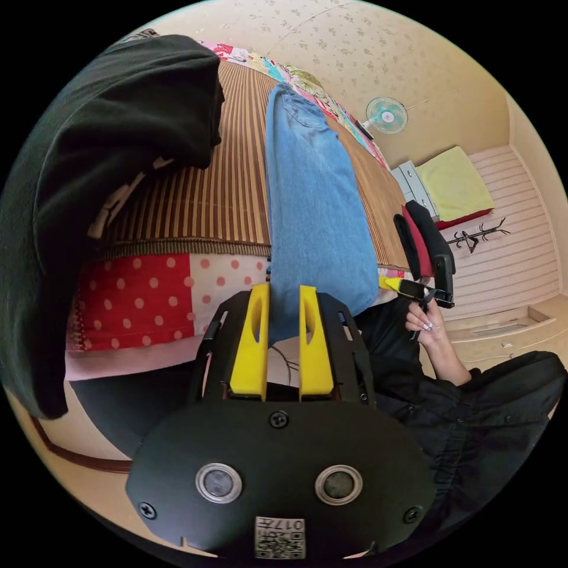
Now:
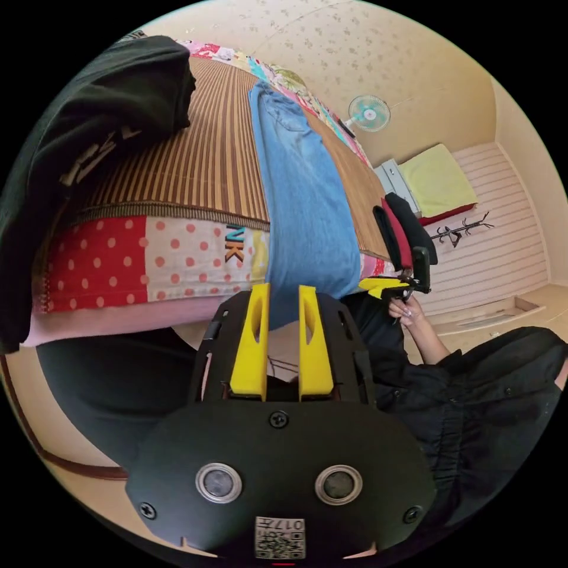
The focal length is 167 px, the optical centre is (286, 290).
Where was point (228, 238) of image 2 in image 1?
[269, 270]
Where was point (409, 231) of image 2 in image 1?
[428, 239]
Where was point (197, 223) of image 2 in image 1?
[240, 257]
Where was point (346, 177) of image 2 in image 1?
[369, 187]
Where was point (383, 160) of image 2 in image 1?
[400, 161]
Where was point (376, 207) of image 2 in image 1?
[396, 216]
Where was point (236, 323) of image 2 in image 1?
on the gripper
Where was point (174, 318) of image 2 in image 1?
hidden
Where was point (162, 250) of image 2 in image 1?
[207, 287]
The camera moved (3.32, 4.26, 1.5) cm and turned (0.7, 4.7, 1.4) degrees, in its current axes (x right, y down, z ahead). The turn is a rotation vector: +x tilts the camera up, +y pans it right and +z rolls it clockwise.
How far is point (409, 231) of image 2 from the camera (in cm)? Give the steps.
Match in image 1: (428, 239)
Lens distortion: too large to triangulate
Estimated depth ≈ 68.7 cm
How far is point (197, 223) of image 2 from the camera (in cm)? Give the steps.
Match in image 1: (240, 257)
Lens distortion: too large to triangulate
Estimated depth ≈ 16.6 cm
